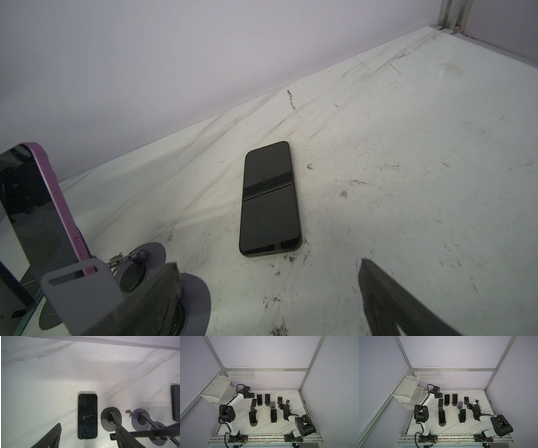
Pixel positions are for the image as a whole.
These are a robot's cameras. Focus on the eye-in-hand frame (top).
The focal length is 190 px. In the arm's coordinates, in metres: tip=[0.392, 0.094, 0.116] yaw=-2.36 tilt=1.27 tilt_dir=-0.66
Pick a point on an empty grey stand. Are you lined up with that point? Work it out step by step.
Empty grey stand: pixel (85, 288)
Spot straight below the gripper: (309, 307)
Offset right in the picture ≈ -0.134 m
Offset up in the picture ≈ 0.006 m
Picture right, in the arm's axes = (cos(yaw), sin(yaw)) = (cos(-2.36), sin(-2.36)) = (-0.710, -0.704)
Picture up, in the arm's axes = (-sin(yaw), cos(yaw)) = (0.704, -0.710)
Move = offset right * picture right + offset up * picture up = -0.134 * (-0.710, -0.704) + 0.006 * (0.704, -0.710) = (0.099, 0.090) m
New position = tip + move = (0.392, 0.094) + (0.099, 0.090) = (0.491, 0.184) m
Length of the move = sqrt(0.099^2 + 0.090^2) = 0.134 m
Lined up (within 0.02 m)? 0.134 >= 0.02, so no
